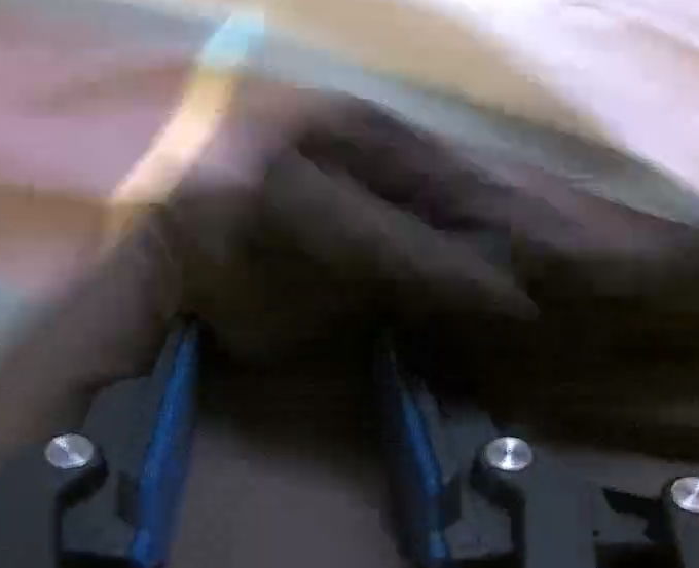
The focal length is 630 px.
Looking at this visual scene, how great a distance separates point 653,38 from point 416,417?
197 millimetres

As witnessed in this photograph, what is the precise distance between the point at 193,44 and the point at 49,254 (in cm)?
9.4

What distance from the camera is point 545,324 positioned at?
4.59 inches

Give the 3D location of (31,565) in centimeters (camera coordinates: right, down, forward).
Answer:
(-3.2, 3.1, 5.7)

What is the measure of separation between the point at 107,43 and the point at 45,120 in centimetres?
4.0

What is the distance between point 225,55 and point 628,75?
0.491 feet

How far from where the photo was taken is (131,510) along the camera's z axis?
7.3cm

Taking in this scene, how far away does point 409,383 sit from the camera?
101 mm

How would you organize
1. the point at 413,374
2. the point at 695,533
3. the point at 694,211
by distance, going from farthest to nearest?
the point at 694,211, the point at 413,374, the point at 695,533

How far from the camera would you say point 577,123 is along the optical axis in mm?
204

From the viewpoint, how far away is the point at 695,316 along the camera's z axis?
0.387 feet

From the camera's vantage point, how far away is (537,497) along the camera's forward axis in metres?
0.072

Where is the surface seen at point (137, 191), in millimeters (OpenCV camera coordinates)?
(-69, -29, 199)

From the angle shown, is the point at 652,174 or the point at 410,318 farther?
the point at 652,174

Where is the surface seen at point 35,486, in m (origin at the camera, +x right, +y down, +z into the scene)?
(-0.037, 0.026, 0.069)

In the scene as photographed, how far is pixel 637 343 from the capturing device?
121mm

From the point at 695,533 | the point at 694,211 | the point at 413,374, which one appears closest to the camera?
the point at 695,533

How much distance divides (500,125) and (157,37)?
13.1 centimetres

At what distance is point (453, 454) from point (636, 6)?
214 mm

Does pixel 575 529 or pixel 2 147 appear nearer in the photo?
pixel 575 529

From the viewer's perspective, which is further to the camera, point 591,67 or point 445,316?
point 591,67

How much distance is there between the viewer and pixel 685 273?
11.6cm

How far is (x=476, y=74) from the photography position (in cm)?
21.2
